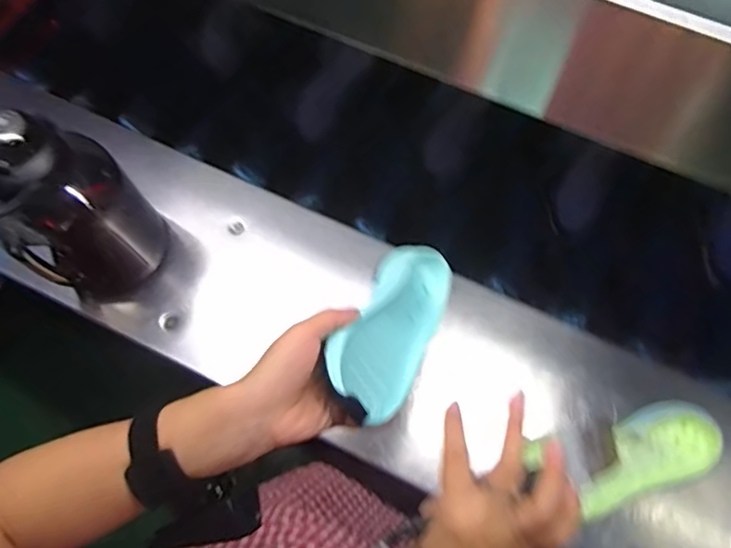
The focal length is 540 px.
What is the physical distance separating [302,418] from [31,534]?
0.596ft

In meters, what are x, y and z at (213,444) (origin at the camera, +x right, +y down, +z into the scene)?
(-0.097, 0.109, 0.353)

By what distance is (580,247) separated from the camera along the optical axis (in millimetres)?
729

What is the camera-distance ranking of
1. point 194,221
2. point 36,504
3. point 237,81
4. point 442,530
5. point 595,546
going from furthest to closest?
point 237,81
point 194,221
point 595,546
point 36,504
point 442,530

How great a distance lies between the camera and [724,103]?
648 mm

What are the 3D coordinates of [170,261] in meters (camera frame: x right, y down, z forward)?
(-0.240, -0.015, 0.694)

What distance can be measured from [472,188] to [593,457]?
482 mm

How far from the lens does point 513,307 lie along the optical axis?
24.91 inches

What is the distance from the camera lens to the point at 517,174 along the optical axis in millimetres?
753

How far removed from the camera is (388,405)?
1.330ft

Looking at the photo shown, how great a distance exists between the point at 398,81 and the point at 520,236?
10.85 inches

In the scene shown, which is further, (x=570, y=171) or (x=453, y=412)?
(x=570, y=171)

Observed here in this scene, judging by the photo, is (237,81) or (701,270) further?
(237,81)

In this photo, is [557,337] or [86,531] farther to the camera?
[557,337]

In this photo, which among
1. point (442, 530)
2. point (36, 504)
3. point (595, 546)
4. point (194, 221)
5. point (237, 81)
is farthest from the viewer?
point (237, 81)

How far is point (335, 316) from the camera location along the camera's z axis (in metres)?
0.39

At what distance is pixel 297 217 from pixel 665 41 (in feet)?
1.44

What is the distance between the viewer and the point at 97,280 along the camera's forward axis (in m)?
0.66

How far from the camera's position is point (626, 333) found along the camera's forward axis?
67.7 cm

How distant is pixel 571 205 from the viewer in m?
0.74

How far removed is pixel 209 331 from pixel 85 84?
0.57m

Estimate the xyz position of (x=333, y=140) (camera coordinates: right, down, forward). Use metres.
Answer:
(-0.045, -0.191, 0.787)

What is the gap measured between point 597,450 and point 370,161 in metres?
0.53
